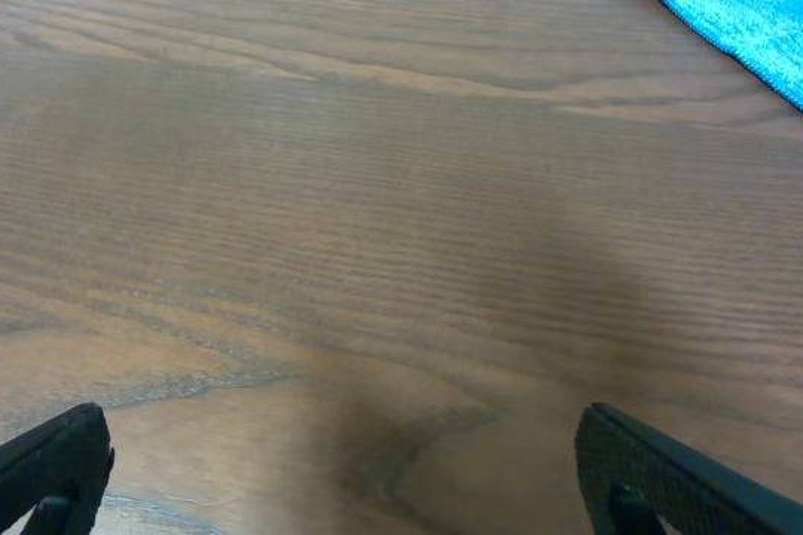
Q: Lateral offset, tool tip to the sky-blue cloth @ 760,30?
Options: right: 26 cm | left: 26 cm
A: right: 26 cm
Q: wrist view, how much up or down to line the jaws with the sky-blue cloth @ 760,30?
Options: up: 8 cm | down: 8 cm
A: up: 8 cm
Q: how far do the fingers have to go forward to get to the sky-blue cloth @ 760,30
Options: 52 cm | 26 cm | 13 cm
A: 26 cm
